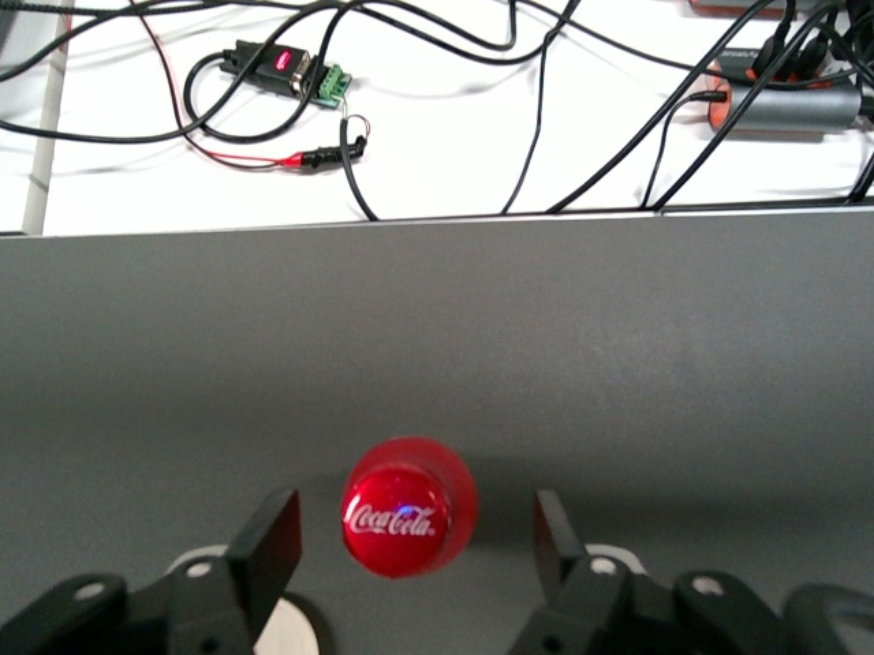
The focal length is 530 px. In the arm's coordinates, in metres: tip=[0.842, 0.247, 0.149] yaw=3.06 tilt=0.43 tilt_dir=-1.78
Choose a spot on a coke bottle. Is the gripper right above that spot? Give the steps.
Coke bottle: pixel (402, 513)
Where the gripper would land: (410, 508)
Error right in the picture ≈ -0.003 m
Error up in the picture ≈ -0.001 m
Picture right, in the arm's axes = (cos(yaw), sin(yaw)) = (cos(3.06), sin(3.06)) = (-0.997, 0.082)
Picture up, in the arm's axes = (-sin(yaw), cos(yaw)) = (-0.082, -0.997)
Move = error right · picture right + error up · picture up = -0.003 · (-0.997, 0.082) + (-0.001) · (-0.082, -0.997) = (0.003, 0.001) m
New position = tip + move = (0.842, 0.247) + (0.003, 0.001) = (0.845, 0.248) m
Distance to move = √(0.003² + 0.001²) = 0.003 m
Lined up (within 0.02 m)? 0.003 < 0.02, so yes
